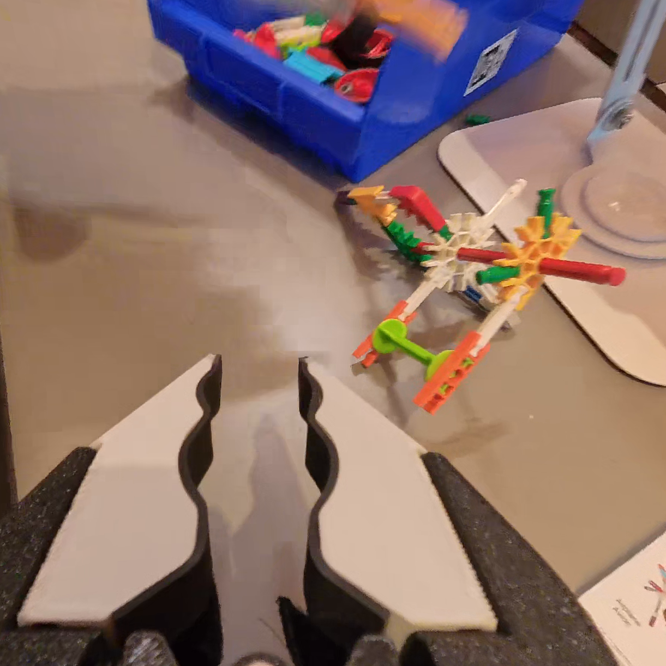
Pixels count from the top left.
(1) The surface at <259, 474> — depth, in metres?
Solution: Approximately 0.200 metres
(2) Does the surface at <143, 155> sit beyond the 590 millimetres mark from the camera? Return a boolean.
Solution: False
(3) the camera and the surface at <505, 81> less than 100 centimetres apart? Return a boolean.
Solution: True
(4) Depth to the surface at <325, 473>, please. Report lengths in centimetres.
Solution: Approximately 9.9 centimetres
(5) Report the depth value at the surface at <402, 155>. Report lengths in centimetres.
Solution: Approximately 35.6 centimetres
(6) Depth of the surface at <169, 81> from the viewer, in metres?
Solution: Approximately 0.381 metres
